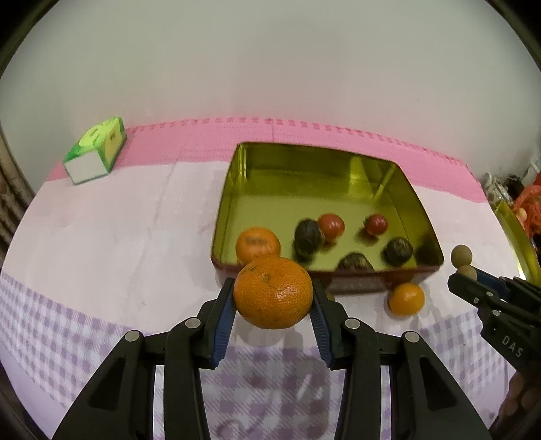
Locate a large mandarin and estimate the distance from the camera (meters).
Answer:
(272, 292), 0.092 meters

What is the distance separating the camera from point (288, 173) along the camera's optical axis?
0.29m

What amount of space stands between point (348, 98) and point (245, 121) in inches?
8.68

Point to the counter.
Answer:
[101, 243]

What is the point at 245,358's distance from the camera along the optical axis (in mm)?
151

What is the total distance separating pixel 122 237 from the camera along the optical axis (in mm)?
210

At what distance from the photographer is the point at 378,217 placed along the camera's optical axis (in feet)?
0.73

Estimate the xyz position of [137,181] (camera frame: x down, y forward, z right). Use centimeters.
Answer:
(-7.2, 26.8, -20.7)

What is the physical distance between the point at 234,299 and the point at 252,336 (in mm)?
83

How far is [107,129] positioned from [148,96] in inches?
4.82

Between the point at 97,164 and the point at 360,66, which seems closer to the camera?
the point at 97,164

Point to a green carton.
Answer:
[96, 148]

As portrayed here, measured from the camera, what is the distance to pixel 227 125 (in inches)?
14.44

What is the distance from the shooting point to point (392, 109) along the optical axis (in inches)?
13.73

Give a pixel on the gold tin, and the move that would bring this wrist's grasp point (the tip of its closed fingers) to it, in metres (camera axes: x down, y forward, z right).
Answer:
(419,206), offset (-0.062, 0.081, 0.187)

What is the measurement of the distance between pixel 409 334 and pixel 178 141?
1.334 ft

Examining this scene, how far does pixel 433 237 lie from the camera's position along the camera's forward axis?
0.18 meters

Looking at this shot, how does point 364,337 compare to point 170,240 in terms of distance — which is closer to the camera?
point 364,337

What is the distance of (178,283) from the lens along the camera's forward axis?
0.610 ft

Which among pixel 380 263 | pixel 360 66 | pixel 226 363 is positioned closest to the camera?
pixel 226 363

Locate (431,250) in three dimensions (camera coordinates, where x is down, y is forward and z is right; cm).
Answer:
(2.5, 18.5, 18.4)
